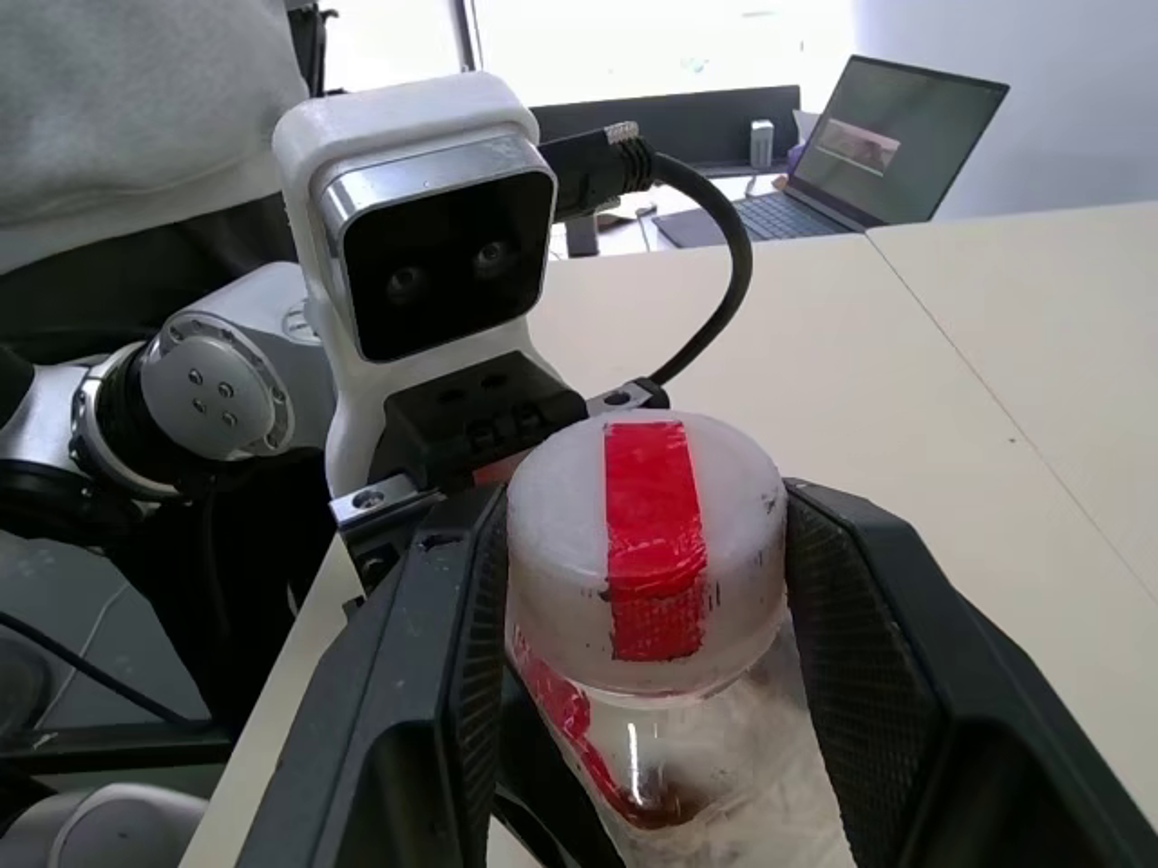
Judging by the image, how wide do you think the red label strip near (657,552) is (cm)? To grasp the red label strip near (657,552), the gripper must open about 1.1 centimeters.
